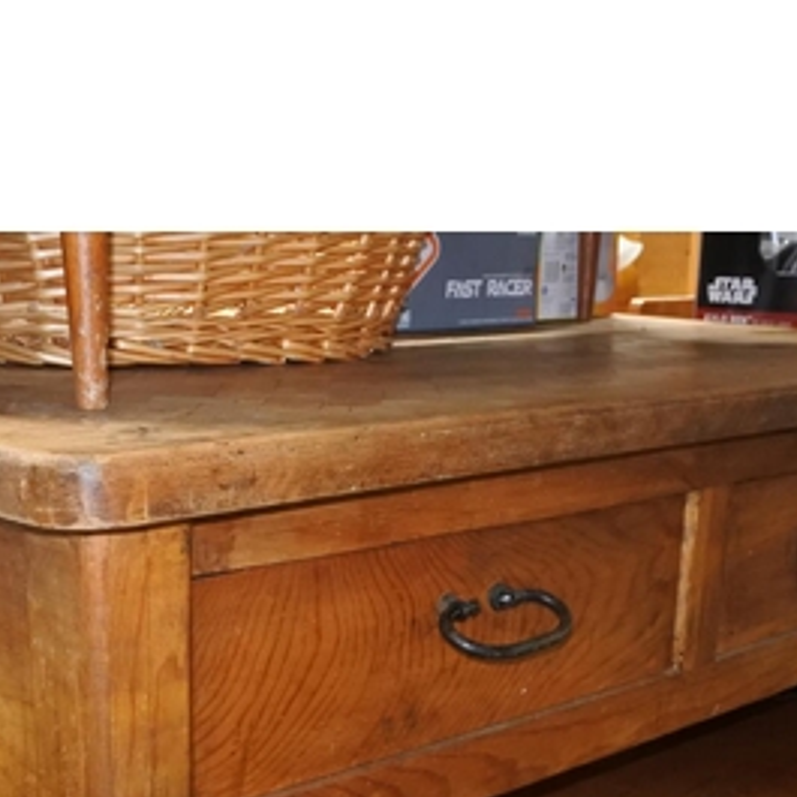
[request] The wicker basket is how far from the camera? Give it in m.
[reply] About 1.57 meters from the camera.
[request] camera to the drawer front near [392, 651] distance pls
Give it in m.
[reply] That's 1.49 meters.
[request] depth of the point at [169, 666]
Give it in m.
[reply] Its depth is about 1.34 meters.
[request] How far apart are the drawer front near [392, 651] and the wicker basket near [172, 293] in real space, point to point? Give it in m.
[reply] About 0.30 meters apart.
